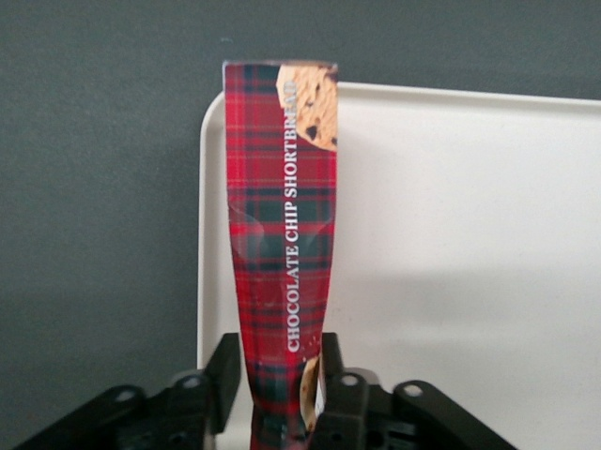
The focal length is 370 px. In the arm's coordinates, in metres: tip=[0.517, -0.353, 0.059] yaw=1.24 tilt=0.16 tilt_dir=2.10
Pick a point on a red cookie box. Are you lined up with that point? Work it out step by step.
Red cookie box: pixel (281, 234)
Spot straight below the gripper: (276, 346)
Offset right in the picture ≈ 0.001 m
Offset up in the picture ≈ 0.053 m
Picture right, in the arm's axes = (cos(yaw), sin(yaw)) = (cos(1.24), sin(1.24)) = (0.325, 0.946)
Picture up, in the arm's axes = (-sin(yaw), cos(yaw)) = (-0.946, 0.325)
Move = offset right * picture right + offset up * picture up = 0.001 * (0.325, 0.946) + 0.053 * (-0.946, 0.325) = (-0.050, 0.018) m
New position = tip + move = (0.517, -0.353) + (-0.050, 0.018) = (0.467, -0.335) m
Length of the move = sqrt((-0.050)^2 + 0.018^2) = 0.053 m
Lined up (within 0.02 m)? 0.053 >= 0.02, so no
